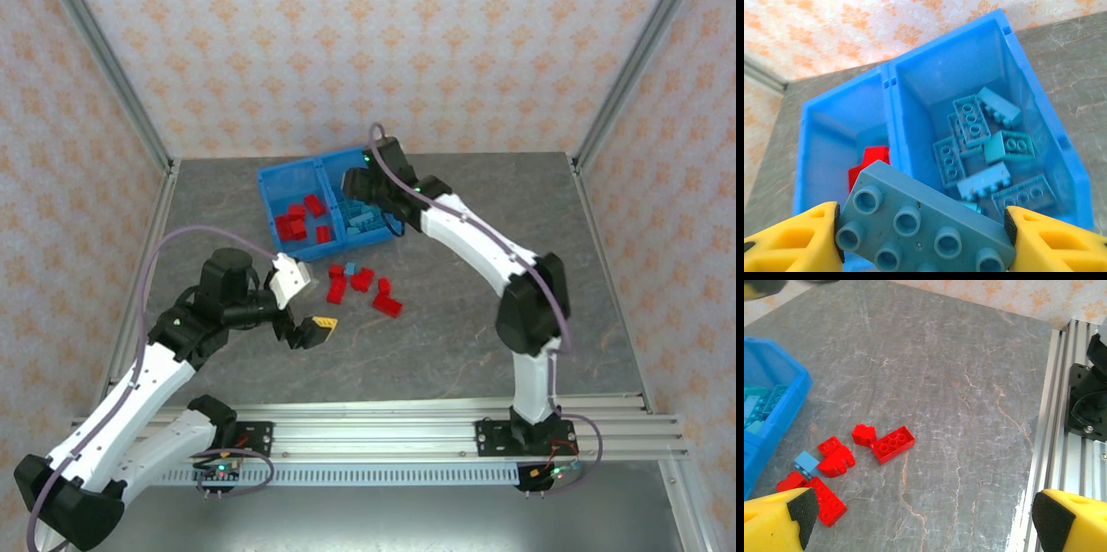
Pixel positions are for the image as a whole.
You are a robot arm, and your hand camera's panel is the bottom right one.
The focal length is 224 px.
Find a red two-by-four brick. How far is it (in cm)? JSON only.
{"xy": [892, 444], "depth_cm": 35.4}
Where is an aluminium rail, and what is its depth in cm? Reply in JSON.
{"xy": [1053, 427], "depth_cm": 40.8}
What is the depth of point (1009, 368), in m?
0.495
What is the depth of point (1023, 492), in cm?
33.3
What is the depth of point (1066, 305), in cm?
61.3
